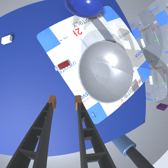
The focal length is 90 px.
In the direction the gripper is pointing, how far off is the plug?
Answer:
0.173 m
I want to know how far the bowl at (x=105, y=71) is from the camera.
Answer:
0.286 m
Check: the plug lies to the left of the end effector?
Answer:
yes
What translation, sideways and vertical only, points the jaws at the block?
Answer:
left by 0.223 m and up by 0.097 m
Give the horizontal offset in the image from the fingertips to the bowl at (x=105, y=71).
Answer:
right by 0.124 m
